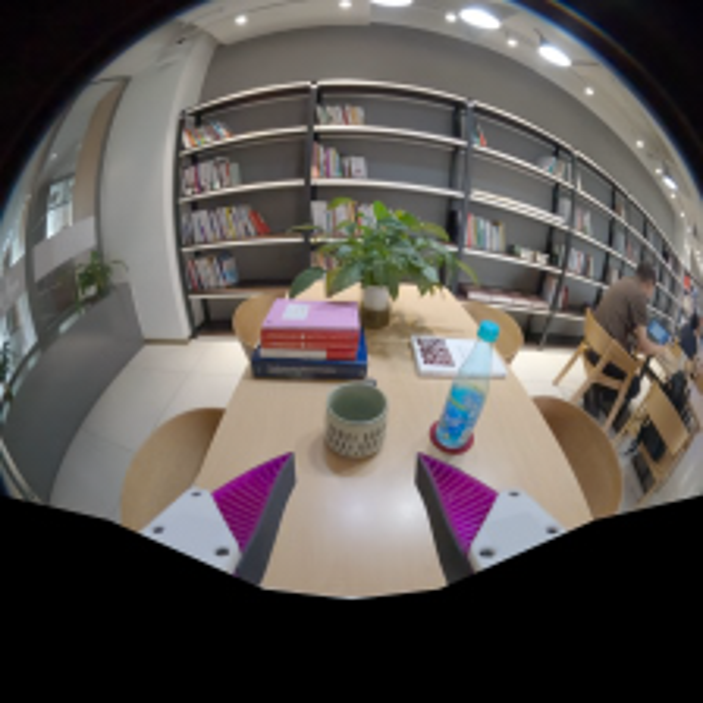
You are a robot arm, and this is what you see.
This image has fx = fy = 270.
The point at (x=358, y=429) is 7.9 cm above the table.
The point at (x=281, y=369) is 2.7 cm above the table.
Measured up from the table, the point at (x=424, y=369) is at 1.8 cm.
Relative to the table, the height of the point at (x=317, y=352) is 6.3 cm.
